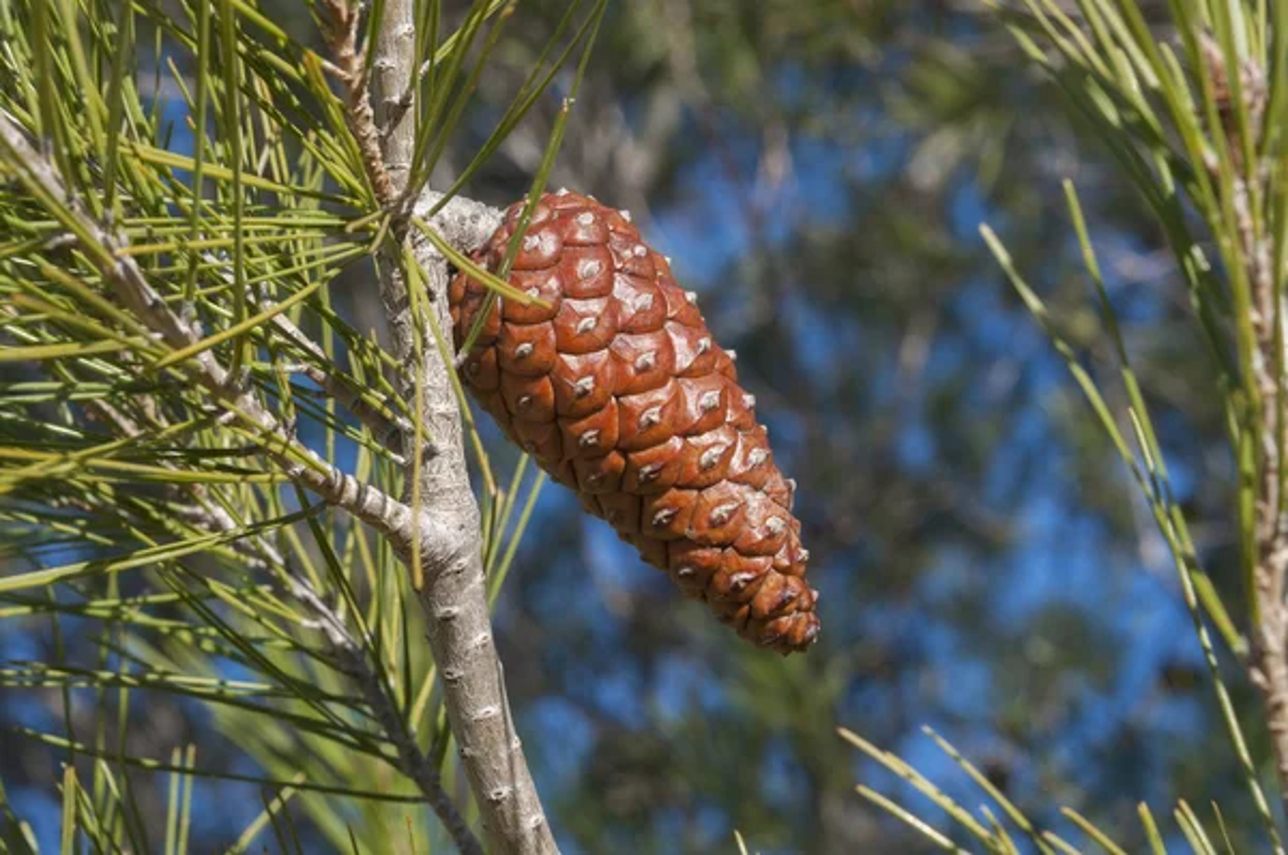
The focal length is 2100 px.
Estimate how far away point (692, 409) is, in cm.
35.0
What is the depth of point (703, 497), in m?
0.352
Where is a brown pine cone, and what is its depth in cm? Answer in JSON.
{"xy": [640, 411], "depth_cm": 34.6}
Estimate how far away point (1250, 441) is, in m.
0.303
